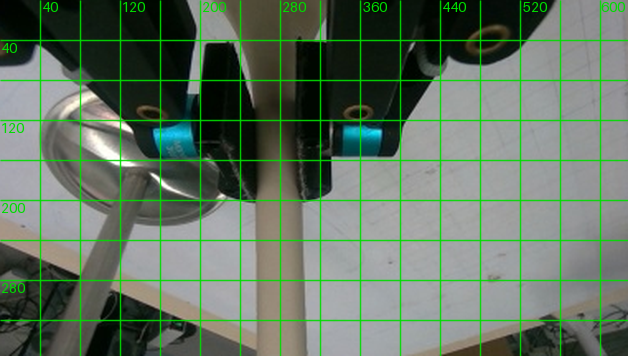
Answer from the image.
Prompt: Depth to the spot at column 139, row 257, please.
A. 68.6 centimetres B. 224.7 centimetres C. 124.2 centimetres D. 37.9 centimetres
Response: D

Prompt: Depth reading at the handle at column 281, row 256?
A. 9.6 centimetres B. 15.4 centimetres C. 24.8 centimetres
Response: A

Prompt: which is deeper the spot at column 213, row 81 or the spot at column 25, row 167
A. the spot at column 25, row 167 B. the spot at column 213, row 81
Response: A

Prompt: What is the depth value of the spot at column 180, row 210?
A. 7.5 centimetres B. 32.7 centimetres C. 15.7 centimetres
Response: B

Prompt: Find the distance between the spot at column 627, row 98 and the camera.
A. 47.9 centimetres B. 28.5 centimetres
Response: B

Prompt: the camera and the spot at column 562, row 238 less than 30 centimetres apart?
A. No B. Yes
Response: A

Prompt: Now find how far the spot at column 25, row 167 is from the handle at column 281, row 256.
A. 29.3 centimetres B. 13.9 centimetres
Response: A

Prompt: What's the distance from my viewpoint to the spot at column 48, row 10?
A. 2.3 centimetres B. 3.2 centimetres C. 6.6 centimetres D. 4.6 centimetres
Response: D

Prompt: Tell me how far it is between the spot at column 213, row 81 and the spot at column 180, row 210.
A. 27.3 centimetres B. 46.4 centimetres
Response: A

